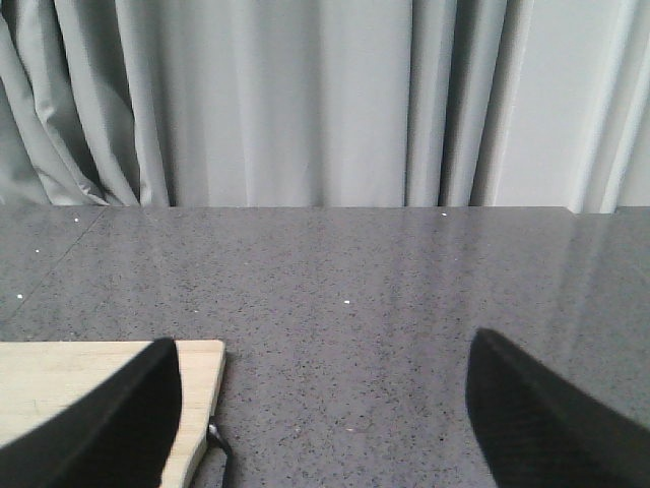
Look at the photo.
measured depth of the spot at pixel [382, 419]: 38.0 centimeters
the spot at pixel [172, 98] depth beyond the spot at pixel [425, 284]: 13.7 centimeters
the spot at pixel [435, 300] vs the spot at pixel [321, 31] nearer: The spot at pixel [435, 300]
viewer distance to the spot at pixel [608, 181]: 70.7 centimeters
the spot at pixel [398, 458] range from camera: 35.1 centimeters
